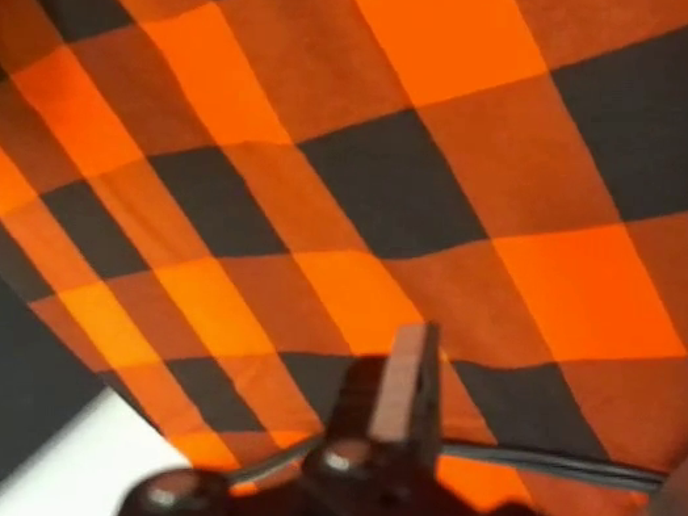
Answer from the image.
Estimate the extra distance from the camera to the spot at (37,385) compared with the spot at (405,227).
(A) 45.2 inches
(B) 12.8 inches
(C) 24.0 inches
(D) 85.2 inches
C
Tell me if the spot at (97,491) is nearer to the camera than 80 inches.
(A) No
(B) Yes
B
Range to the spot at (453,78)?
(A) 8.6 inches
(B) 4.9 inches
A
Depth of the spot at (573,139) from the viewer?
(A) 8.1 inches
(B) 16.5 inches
A
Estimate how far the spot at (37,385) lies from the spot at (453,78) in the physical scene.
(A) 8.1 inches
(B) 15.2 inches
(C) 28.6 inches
C
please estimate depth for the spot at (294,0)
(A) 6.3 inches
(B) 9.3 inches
B
